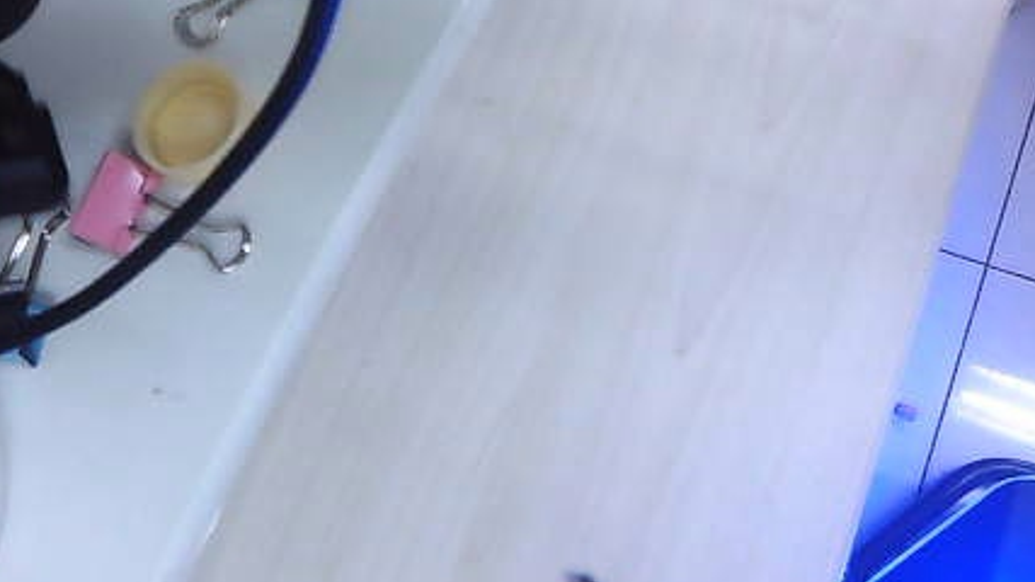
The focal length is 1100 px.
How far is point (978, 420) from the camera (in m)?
1.00
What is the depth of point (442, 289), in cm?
34.6
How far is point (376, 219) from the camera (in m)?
0.36
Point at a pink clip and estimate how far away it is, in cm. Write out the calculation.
Position in the image: (122, 187)
Opposite edges: (96, 245), (138, 162)
Apparent size = √((138 − 96)² + (245 − 162)²) = 93 px
Real size ≈ 2.5 cm
Distance from the camera = focal length × real size / apparent size = 1100 × 2.5 / 93 = 29.6 cm
